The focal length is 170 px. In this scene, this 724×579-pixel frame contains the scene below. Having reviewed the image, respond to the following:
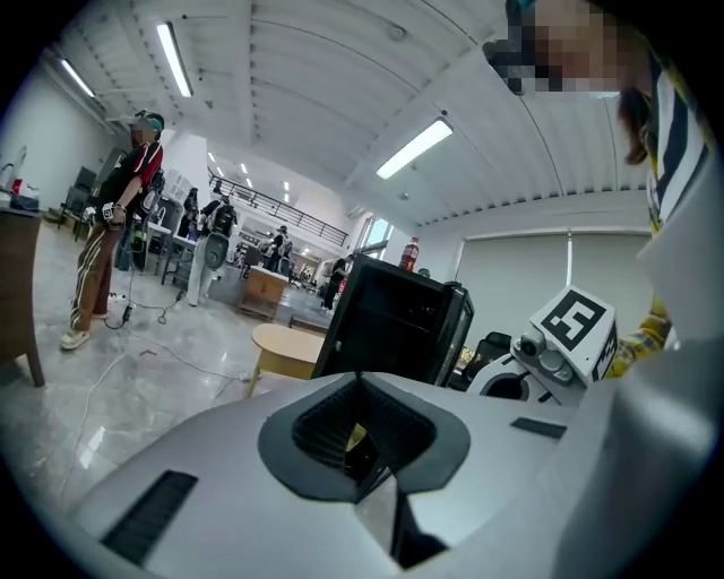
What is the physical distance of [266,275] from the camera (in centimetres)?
238.5

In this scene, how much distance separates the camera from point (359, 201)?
316.4cm

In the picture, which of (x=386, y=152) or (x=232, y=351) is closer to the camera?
(x=232, y=351)

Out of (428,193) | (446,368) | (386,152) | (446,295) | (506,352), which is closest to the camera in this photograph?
(446,295)

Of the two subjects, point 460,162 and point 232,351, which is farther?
point 460,162

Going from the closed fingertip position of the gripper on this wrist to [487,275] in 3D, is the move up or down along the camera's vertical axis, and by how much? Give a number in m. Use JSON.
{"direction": "up", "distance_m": 0.269}

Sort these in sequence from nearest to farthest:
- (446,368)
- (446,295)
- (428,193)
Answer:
(446,295)
(446,368)
(428,193)

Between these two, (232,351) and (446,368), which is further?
(232,351)

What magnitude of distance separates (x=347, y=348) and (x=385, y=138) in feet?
7.95

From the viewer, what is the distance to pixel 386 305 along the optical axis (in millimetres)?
656

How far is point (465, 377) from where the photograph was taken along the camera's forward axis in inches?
71.13

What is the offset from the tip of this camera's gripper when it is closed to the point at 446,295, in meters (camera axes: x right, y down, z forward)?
(0.293, -0.031, 0.458)

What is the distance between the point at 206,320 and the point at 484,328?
3.67 meters

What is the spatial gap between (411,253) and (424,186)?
2.50 m

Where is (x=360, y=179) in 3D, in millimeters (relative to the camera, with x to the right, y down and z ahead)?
(-15, -2035, 2829)

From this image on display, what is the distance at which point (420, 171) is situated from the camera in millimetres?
2156

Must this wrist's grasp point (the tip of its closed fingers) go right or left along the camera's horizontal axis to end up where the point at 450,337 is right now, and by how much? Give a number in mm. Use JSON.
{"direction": "right", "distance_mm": 284}

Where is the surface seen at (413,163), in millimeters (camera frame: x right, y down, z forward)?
(745, -1801, 2056)

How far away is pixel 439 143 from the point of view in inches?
61.75

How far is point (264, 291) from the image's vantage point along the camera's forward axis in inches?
96.81

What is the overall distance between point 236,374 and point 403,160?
2688mm

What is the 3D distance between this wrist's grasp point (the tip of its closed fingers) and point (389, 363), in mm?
660

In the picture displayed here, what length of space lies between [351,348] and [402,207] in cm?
337.0

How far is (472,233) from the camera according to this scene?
2499 millimetres

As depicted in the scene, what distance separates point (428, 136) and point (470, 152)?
2.386 feet

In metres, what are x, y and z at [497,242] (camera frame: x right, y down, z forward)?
(2.119, -0.732, 2.204)

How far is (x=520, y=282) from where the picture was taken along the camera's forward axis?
1.80 meters
